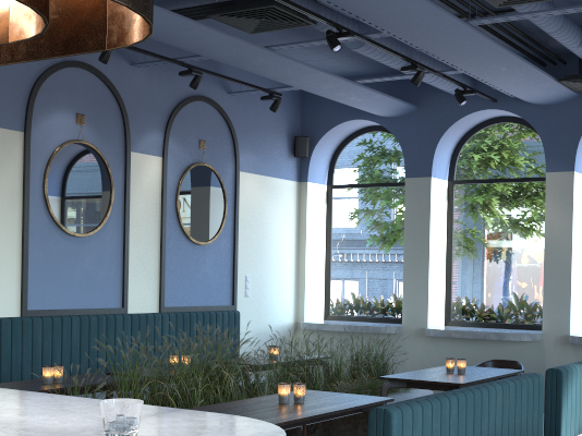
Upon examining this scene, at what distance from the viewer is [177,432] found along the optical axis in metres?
2.59

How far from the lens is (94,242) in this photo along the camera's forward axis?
8.74 meters

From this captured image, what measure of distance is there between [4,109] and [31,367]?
6.97 ft

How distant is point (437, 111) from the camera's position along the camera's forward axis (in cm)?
1087

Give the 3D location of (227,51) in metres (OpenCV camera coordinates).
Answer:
(-0.53, -1.38, 8.16)

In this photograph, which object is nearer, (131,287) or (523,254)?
(131,287)

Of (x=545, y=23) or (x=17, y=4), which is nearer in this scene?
(x=17, y=4)

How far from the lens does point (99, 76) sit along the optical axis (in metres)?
8.81

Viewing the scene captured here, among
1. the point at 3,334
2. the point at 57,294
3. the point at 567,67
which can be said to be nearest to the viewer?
the point at 3,334

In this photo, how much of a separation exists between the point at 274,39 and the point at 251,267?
8.42 ft

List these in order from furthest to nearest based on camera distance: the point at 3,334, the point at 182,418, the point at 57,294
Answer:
the point at 57,294
the point at 3,334
the point at 182,418

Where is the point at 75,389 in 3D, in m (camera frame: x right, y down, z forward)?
(-1.32, 1.05, 5.85)

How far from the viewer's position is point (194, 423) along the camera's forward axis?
9.02ft

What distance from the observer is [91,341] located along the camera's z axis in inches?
337

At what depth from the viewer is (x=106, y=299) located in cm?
885

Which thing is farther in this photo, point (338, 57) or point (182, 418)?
point (338, 57)

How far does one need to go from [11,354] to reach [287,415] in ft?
11.0

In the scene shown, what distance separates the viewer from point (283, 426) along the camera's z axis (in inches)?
212

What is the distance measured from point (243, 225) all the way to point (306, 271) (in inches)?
51.5

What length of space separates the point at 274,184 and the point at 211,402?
4.77 metres

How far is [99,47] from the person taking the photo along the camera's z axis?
297 centimetres

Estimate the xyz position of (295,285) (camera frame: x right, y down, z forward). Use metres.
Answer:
(0.06, 0.81, 11.66)

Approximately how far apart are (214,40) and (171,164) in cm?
210
